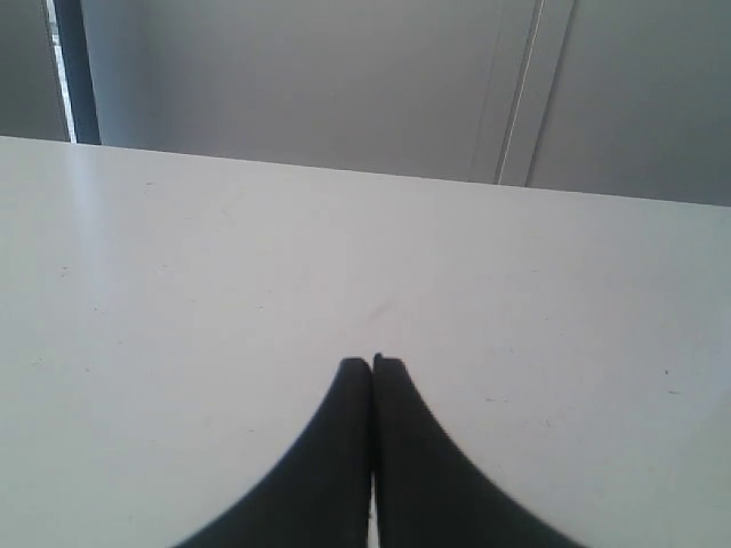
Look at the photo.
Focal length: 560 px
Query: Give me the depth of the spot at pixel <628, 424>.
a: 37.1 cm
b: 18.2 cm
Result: a
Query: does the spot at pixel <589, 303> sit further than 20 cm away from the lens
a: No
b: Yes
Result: b
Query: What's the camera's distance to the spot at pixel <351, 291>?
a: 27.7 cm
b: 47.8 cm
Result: b
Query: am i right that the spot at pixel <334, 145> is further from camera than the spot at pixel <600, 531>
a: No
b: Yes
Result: b
